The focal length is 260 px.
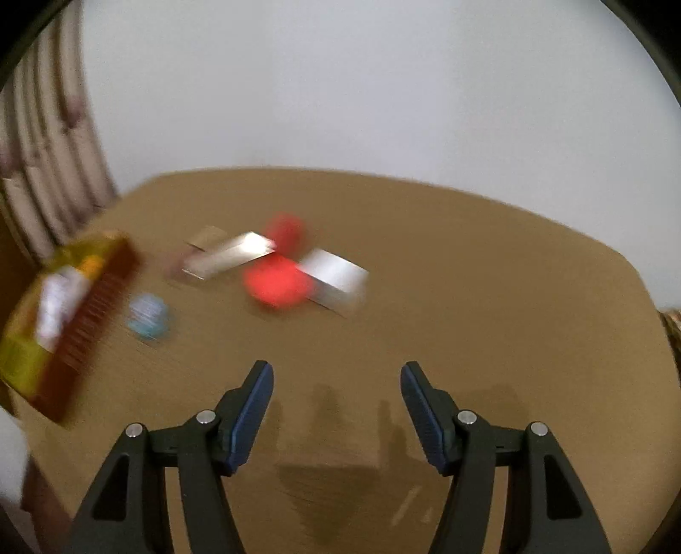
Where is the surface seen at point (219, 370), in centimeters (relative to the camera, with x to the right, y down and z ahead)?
(-10.6, 7.3, 22.3)

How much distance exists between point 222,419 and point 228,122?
567 millimetres

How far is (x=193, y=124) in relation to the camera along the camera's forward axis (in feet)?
1.48

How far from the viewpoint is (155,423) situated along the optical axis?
17.6 cm

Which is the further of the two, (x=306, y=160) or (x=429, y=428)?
(x=306, y=160)

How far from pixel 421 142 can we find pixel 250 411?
1.431ft

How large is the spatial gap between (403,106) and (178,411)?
0.49 meters

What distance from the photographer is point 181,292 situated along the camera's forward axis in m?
0.26

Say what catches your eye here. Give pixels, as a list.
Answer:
- table (468, 298)
- gold tin (26, 358)
- red case (277, 281)

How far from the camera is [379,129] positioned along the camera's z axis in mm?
368

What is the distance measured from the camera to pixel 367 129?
37.6 centimetres

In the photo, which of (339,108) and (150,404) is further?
(339,108)

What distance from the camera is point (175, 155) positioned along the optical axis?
0.53 metres

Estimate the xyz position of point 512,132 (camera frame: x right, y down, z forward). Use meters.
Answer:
(0.283, -0.253, 0.278)

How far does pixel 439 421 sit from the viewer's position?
7.2 cm

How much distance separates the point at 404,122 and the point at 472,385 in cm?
38.4

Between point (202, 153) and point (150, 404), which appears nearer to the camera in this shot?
point (150, 404)

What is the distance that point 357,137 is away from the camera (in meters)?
0.39
